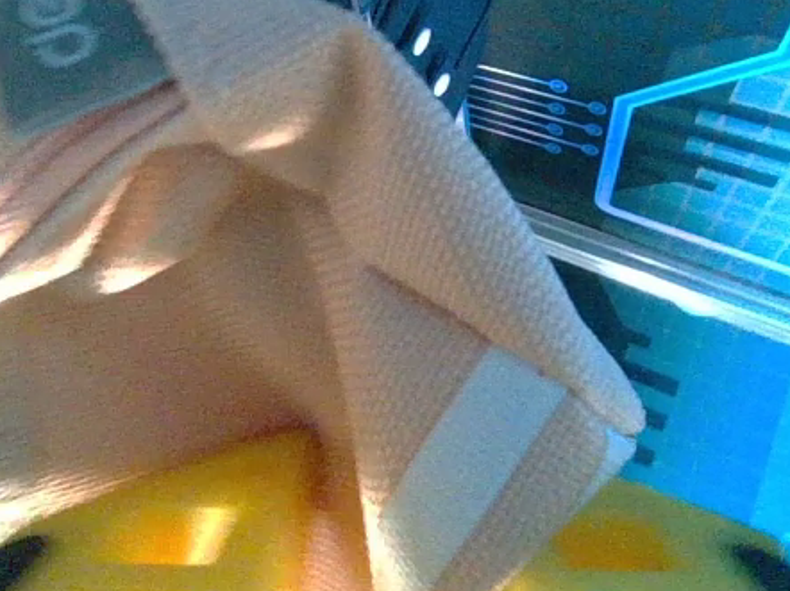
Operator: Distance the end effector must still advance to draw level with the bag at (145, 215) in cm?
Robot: 0.6 centimeters.
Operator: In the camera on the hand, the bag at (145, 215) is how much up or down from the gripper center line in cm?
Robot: Up by 3.5 centimeters.
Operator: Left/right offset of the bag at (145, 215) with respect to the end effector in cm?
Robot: Left by 2.9 centimeters.
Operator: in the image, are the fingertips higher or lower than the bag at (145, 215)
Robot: Lower.
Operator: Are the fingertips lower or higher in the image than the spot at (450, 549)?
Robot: Higher.
